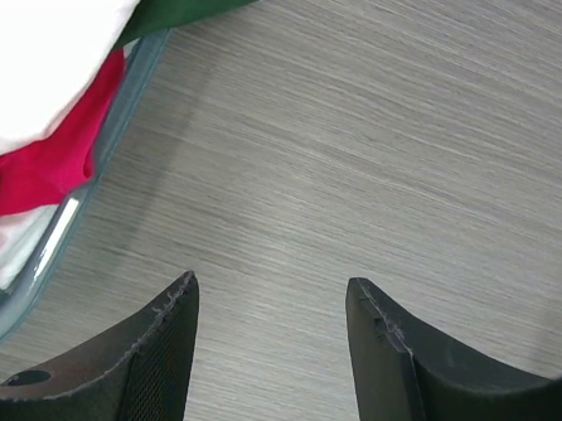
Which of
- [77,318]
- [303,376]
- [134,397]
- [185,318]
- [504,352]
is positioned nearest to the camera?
[134,397]

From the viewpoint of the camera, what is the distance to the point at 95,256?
12.67 inches

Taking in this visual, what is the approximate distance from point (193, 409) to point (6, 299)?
0.148 meters

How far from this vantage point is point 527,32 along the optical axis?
36.8 cm

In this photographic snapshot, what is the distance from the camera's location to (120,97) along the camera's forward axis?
25.1 centimetres

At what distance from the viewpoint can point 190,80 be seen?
331mm

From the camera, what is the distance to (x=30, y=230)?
0.289 metres

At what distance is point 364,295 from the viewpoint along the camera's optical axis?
0.414ft

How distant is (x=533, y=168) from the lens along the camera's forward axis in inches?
14.52

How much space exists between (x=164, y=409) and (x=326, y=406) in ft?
0.881

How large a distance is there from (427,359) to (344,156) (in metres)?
0.272

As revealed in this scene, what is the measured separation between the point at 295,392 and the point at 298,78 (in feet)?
0.714

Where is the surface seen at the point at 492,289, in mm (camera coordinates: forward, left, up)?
(364, -157, -59)

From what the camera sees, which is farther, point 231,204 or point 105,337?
point 231,204

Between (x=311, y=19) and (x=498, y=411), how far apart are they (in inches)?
13.05

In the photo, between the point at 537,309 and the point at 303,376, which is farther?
the point at 537,309

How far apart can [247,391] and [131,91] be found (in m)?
0.210

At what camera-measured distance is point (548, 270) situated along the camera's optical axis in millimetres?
371

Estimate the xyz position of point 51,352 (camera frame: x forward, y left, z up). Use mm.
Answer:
(318, 149, -92)

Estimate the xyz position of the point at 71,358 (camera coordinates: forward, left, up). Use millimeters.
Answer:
(86, 37, -26)

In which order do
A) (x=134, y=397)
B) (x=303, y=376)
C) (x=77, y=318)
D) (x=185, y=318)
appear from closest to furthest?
(x=134, y=397) → (x=185, y=318) → (x=77, y=318) → (x=303, y=376)

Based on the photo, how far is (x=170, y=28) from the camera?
0.252 meters

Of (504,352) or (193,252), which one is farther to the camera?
(504,352)
